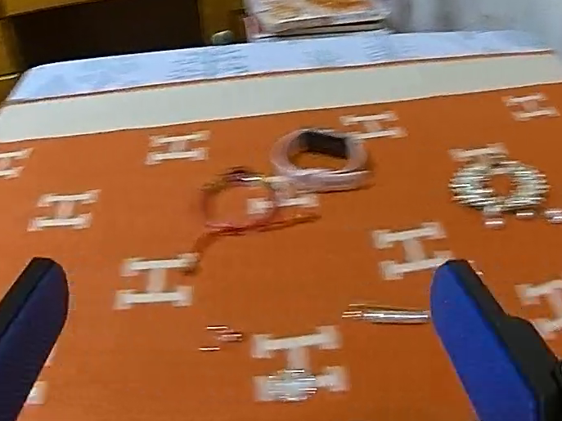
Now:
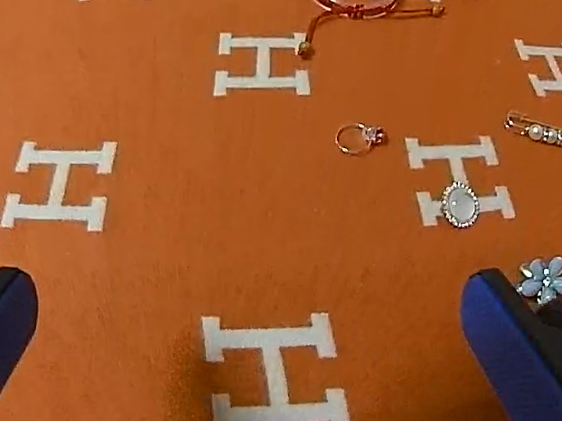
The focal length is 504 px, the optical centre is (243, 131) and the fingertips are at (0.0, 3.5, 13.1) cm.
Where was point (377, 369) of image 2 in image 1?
out of view
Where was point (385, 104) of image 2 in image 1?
[247, 307]
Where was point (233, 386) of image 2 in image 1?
out of view
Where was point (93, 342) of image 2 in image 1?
out of view
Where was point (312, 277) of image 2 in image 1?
out of view
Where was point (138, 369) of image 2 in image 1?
out of view
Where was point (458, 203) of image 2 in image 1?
[293, 383]
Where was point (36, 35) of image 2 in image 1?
[0, 259]
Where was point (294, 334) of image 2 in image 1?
out of view
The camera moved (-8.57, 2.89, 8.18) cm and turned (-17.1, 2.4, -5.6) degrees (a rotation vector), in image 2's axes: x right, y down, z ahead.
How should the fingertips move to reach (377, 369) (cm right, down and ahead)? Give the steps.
In image 1: out of view, so can't triangulate
Depth by eye ~ 15.8 cm
Right of the camera ~ 4.7 cm
Down from the camera ~ 8.4 cm
Offset = (right, down, depth) - fingertips = (4.7, 8.4, 15.8) - (0.0, 3.5, 13.1) = (4.7, 4.9, 2.7) cm
Is that point where the fingertips would close? no
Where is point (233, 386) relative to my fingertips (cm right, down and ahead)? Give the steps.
In image 1: out of view, so can't triangulate
Depth by eye ~ 15.5 cm
Right of the camera ~ -0.3 cm
Down from the camera ~ 8.6 cm
Offset = (right, down, depth) - fingertips = (-0.3, 8.6, 15.5) - (0.0, 3.5, 13.1) = (-0.3, 5.1, 2.4) cm
Is that point where the fingertips would close? no
